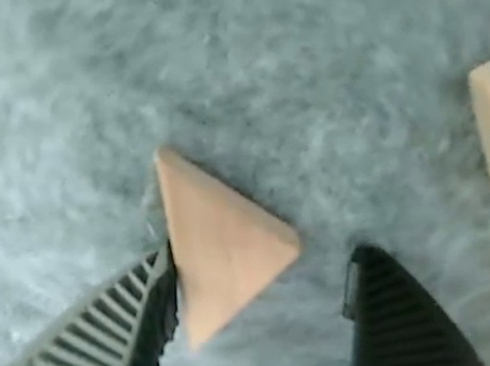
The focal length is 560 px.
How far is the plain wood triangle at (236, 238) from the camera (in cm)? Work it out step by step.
Actual span ≈ 2.5 cm
Endpoints: (172, 250), (294, 229)
Span in pixels = √((294 - 172)² + (250 - 229)²) = 124 px
Depth = focal length · actual span / span in pixels = 560 · 2.5 / 124 = 11.3 cm
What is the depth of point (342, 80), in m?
0.10
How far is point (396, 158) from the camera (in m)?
0.11
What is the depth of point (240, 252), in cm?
10.9
